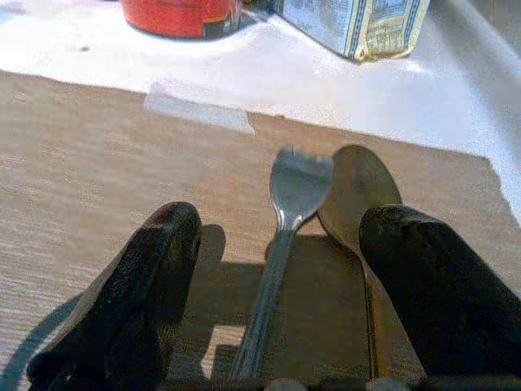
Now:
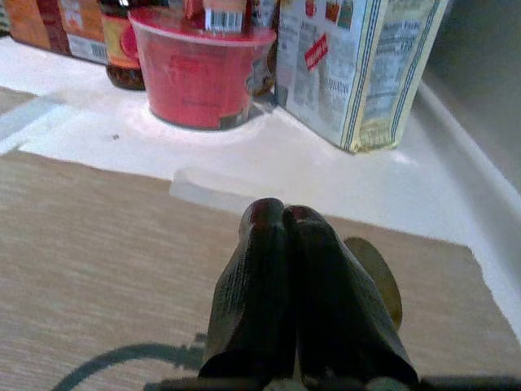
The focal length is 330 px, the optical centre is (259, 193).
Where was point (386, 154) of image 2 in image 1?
[396, 63]
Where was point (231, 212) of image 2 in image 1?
[215, 124]
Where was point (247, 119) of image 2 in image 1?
[238, 28]
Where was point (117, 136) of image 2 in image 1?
[86, 48]
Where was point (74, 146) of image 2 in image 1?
[36, 59]
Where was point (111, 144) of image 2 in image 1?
[79, 57]
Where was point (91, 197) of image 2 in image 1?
[54, 112]
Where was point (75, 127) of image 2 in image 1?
[37, 39]
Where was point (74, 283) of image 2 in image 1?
[32, 200]
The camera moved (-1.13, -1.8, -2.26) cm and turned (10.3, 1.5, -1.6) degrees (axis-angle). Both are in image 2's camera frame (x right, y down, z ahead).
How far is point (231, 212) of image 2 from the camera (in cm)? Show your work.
In image 1: (215, 124)
Lens distortion: small
With the camera's turn undone = (215, 124) rotated by (-10.3, -1.5, 1.6) degrees = (208, 183)
Parallax in y = 183 − 212 = -29 px
Pixels from centre = 183 − 193 = -10 px
Depth = (focal length × move down − pixels from centre × move ahead) / parallax = (330 × (-1.8) − (-10) × (-2.26)) / (-29) = (-594 − 22.6) / (-29) = -616.6 / (-29) = 21.3 cm
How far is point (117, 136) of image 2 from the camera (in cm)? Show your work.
In image 1: (86, 48)
Lens distortion: small
With the camera's turn undone = (86, 48) rotated by (-10.3, -1.5, 1.6) degrees = (89, 108)
Parallax in x = 89 − 117 = -28 px
Pixels from centre = 89 − 259 = -170 px
Depth = (focal length × move right − pixels from centre × move ahead) / parallax = (330 × (-1.13) − (-170) × (-2.26)) / (-28) = (-372.9 − 384.2) / (-28) = -757.1 / (-28) = 27.0 cm
